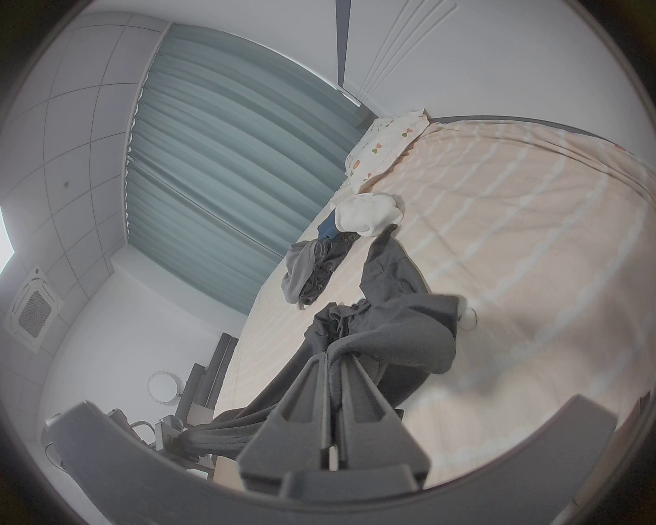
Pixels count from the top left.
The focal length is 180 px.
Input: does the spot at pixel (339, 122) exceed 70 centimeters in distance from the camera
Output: yes
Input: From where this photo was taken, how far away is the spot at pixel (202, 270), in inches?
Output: approx. 93.7 inches
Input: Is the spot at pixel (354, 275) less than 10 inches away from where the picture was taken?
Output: no
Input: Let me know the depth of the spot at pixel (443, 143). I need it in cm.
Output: approx. 39.2 centimeters
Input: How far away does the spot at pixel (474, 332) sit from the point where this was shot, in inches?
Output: approx. 6.2 inches
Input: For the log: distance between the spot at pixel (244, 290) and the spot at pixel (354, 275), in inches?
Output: approx. 99.9 inches
